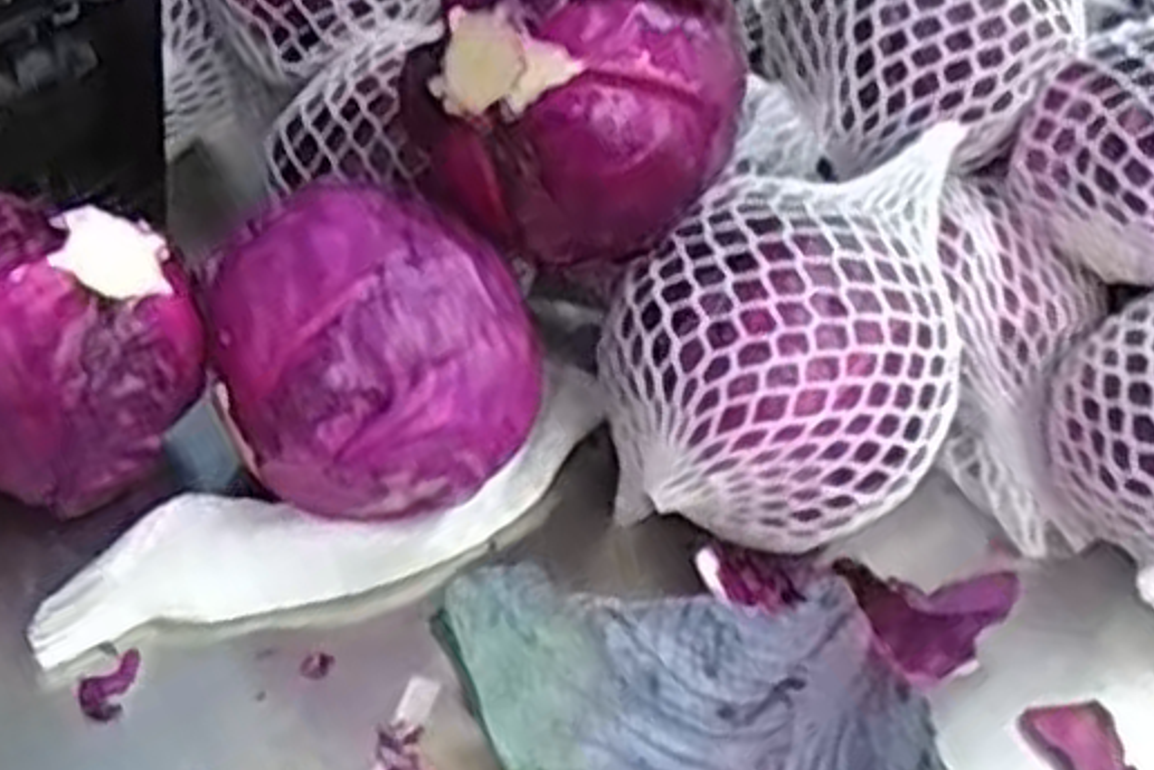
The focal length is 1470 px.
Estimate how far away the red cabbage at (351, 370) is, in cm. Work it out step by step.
Endpoints: (208, 350), (542, 350)
True span ≈ 12.5 cm
Span in pixels = 542 - 208 = 334 px
Distance from the camera = focal length · true span / span in pixels = 1470 · 12.5 / 334 = 55.0 cm
